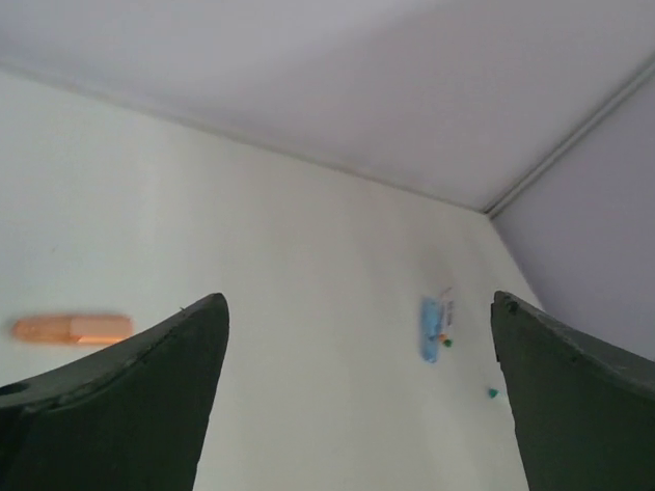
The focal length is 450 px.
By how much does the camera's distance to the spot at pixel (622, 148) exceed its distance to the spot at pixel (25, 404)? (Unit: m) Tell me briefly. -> Just about 0.799 m.
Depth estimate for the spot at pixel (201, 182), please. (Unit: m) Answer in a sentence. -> The spot at pixel (201, 182) sits about 0.594 m away.
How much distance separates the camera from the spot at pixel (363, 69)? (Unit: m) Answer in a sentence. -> I'd estimate 0.686 m.
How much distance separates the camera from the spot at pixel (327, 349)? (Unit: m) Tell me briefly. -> Maybe 0.528 m.
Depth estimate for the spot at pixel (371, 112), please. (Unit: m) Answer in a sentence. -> The depth is 0.756 m.
